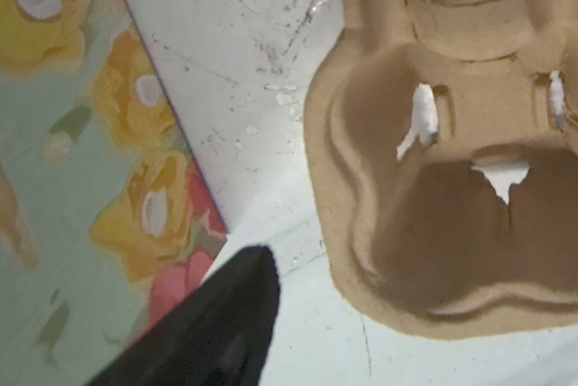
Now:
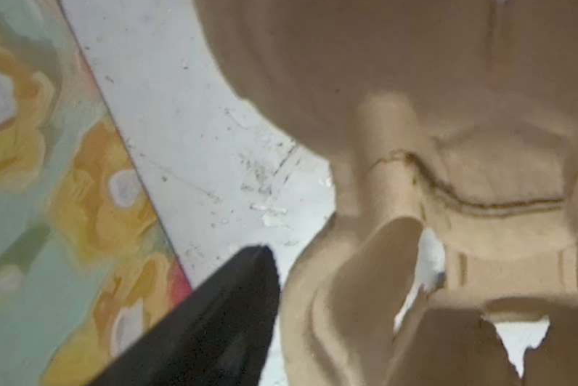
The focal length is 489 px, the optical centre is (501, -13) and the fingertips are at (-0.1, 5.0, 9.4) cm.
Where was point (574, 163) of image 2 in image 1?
out of view
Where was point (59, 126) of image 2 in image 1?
[95, 29]
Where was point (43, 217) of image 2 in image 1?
[85, 100]
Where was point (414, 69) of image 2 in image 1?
out of view
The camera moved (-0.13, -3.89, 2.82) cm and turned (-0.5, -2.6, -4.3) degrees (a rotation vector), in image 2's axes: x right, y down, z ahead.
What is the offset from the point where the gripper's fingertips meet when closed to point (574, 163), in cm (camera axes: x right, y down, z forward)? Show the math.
Match in image 1: out of view, so can't triangulate
Depth by eye ≈ 9.6 cm
Right of the camera ≈ 1.4 cm
Down from the camera ≈ 3.2 cm
From the fingertips = (right, down, depth) − fingertips = (1.4, 3.2, 9.6) − (-0.1, 5.0, 9.4) = (1.5, -1.8, 0.2) cm
Would closing now pinch that exact spot? maybe
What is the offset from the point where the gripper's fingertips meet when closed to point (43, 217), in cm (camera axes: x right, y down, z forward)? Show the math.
Match in image 1: (85, 100)
Lens distortion: small
Without the rotation = (85, 100) rotated by (0.5, 2.6, 4.3) degrees = (116, 62)
Parallax in y = 62 − 217 = -155 px
Pixels from centre = 62 − (-13) = 75 px
Depth = (focal length × move down − pixels from centre × move ahead) / parallax = (489 × (-3.89) − 75 × 2.82) / (-155) = (-1902.21 − 211.5) / (-155) = -2113.71 / (-155) = 13.6 cm
Right of the camera ≈ -12.8 cm
Down from the camera ≈ 6.0 cm
From the fingertips = (right, down, depth) − fingertips = (-12.8, 6.0, 13.6) − (-0.1, 5.0, 9.4) = (-12.7, 1.0, 4.2) cm
Would closing now pinch that exact spot? no
